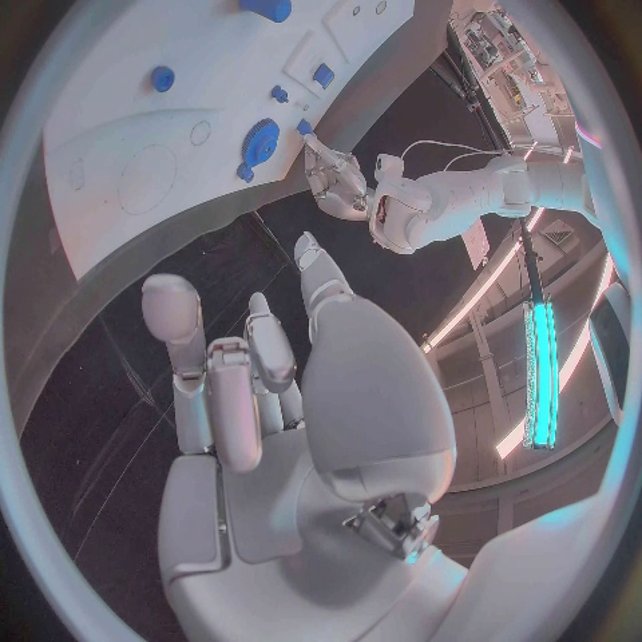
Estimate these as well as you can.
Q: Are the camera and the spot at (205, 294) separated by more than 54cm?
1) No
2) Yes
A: 2
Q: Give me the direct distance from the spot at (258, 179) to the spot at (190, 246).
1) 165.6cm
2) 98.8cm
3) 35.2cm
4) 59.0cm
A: 4
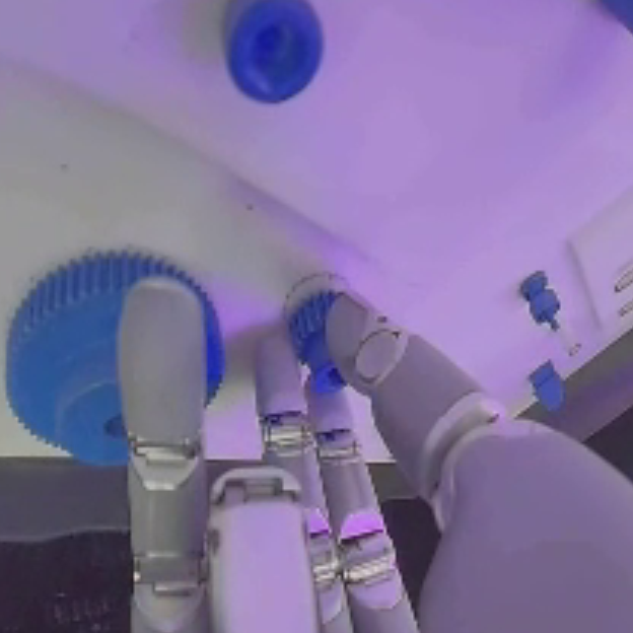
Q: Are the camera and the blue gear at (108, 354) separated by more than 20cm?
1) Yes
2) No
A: 2
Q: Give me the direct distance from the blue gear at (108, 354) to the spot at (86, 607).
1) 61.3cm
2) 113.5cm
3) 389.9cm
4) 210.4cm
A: 1
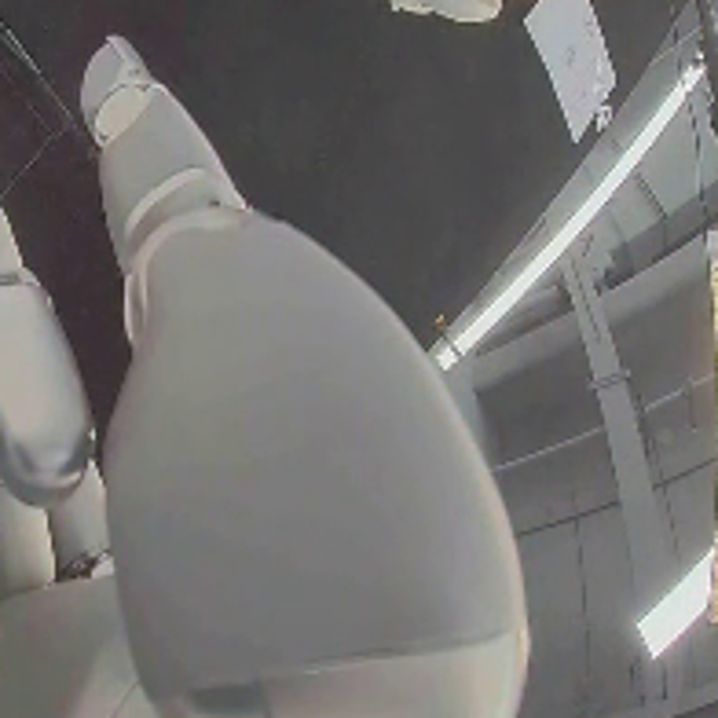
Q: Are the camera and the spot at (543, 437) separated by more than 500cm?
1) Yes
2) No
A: 2
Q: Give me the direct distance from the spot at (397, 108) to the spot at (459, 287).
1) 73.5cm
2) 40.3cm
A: 2
